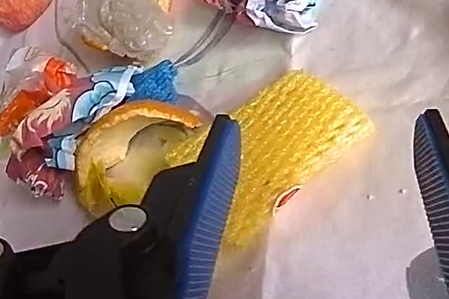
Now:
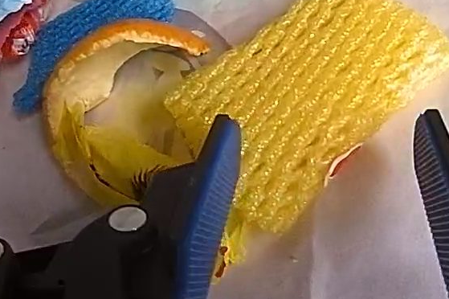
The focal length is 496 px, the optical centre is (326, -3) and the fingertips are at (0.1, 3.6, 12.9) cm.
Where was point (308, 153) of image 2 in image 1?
[261, 191]
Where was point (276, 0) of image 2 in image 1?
[253, 88]
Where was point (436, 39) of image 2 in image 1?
[357, 115]
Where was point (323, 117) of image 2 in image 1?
[273, 166]
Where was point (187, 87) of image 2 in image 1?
[182, 147]
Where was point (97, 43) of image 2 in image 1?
[118, 115]
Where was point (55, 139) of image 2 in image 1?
[82, 187]
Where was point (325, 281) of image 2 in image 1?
[273, 285]
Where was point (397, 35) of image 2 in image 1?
[329, 112]
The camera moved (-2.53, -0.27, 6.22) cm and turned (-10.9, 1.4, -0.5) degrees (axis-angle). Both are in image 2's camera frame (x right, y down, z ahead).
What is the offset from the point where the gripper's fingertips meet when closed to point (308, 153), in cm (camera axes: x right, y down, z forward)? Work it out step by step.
Same point in image 1: (261, 191)
Lens distortion: too large to triangulate
Estimated depth ≈ 12.7 cm
Right of the camera = (x − centre x) × depth / focal length = (308 − 326) × 12.7 / 496 = -0.5 cm
Down from the camera = (y − centre y) × depth / focal length = (153 − (-3)) × 12.7 / 496 = 4.0 cm
From the fingertips = (right, down, depth) − fingertips = (-0.5, 4.0, 12.7) − (0.1, 3.6, 12.9) = (-0.6, 0.4, -0.2) cm
If I closed now, would that point be between the fingertips? yes
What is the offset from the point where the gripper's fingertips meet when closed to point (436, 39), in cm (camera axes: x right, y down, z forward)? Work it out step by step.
Same point in image 1: (357, 115)
Lens distortion: small
With the camera's turn undone = (357, 115) rotated by (10.9, -1.4, 0.5) degrees = (344, 19)
Disparity in x = 344 − 436 = -92 px
Pixels from centre = 344 − 326 = 18 px
Depth = (focal length × move right − pixels from centre × move ahead) / disparity = (496 × (-2.53) − 18 × 6.22) / (-92) = (-1254.88 − 111.96) / (-92) = -1366.84 / (-92) = 14.9 cm
Right of the camera = (x − centre x) × depth / focal length = (436 − 326) × 14.9 / 496 = 3.3 cm
Down from the camera = (y − centre y) × depth / focal length = (39 − (-3)) × 14.9 / 496 = 1.3 cm
From the fingertips = (right, down, depth) − fingertips = (3.3, 1.3, 14.9) − (0.1, 3.6, 12.9) = (3.2, -2.3, 2.0) cm
If I closed now, would that point be between the fingertips? no
